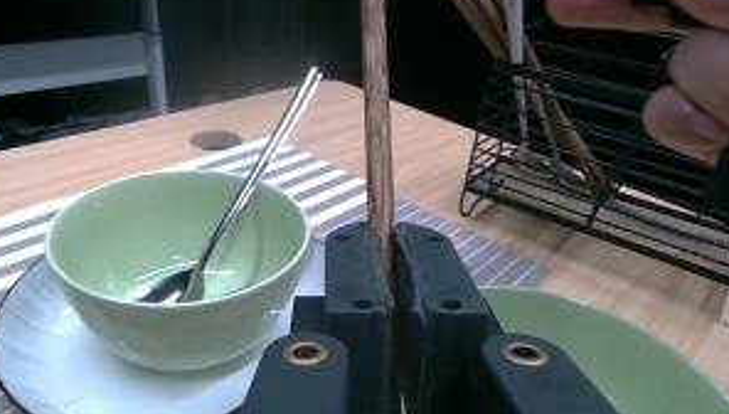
1. Which object, pixel [279, 178] or pixel [190, 25], has more distance to the camera? Answer in JSON.
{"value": "pixel [190, 25]"}
2. Figure out whether pixel [70, 35] or pixel [146, 400] is nearer the camera. Answer in JSON.
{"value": "pixel [146, 400]"}
3. What's the z-distance of pixel [136, 388] from the camera? Use metres. Answer in JSON.
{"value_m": 0.243}
